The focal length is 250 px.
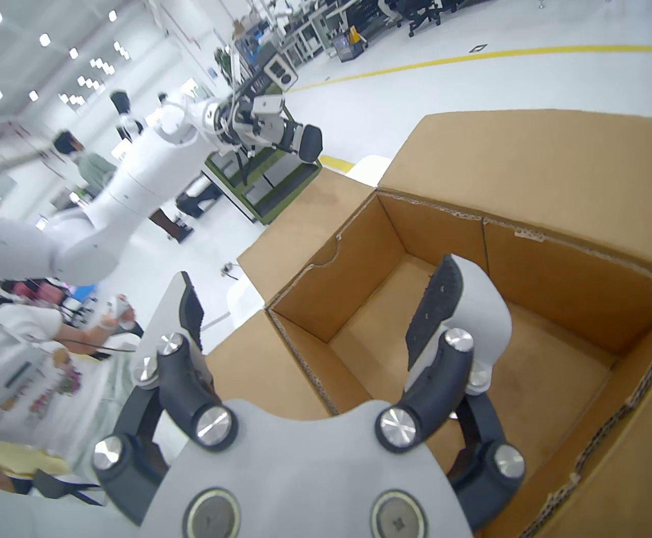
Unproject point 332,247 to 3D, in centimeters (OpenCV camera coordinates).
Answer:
(2.3, -1.7, 34.7)

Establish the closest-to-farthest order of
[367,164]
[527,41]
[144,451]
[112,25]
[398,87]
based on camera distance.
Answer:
[144,451] → [367,164] → [527,41] → [398,87] → [112,25]

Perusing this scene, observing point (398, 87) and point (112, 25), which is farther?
point (112, 25)

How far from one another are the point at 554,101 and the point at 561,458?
1.819 meters

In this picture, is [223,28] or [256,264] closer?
[256,264]

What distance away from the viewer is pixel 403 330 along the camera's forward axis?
368mm

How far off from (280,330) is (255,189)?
1801 mm

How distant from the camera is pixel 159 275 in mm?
2629

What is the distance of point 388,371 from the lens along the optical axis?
0.347 metres

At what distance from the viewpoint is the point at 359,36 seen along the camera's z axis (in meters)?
3.572

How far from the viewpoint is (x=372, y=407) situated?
63mm

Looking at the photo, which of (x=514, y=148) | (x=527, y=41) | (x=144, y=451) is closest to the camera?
(x=144, y=451)

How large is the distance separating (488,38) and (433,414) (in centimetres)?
310.3

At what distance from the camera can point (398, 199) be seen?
314 mm

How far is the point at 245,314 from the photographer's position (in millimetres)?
598

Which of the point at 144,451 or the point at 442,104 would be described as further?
the point at 442,104

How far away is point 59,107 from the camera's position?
417.1cm

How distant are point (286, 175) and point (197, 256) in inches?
47.98

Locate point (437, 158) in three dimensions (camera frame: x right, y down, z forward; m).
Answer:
(0.150, -0.124, 0.292)

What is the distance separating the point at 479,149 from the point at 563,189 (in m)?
0.099

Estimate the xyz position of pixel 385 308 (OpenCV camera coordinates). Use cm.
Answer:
(11.5, 8.2, 40.4)

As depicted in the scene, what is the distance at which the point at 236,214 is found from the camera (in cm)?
252.5

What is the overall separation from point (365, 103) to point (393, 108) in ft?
1.612
